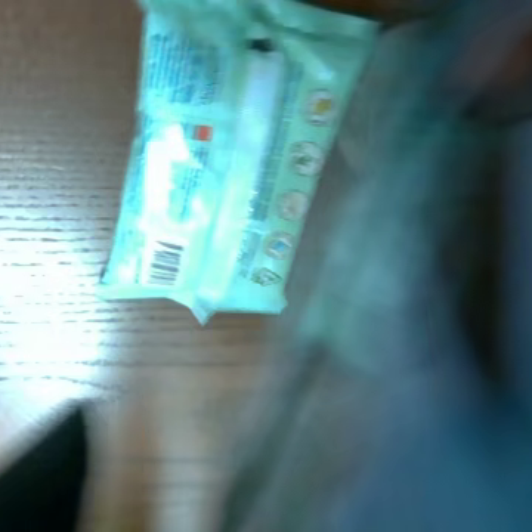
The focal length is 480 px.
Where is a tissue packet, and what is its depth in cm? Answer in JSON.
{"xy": [251, 64], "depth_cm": 15.8}
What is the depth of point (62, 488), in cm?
8.0
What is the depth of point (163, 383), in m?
0.248
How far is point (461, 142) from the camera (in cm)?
20.8
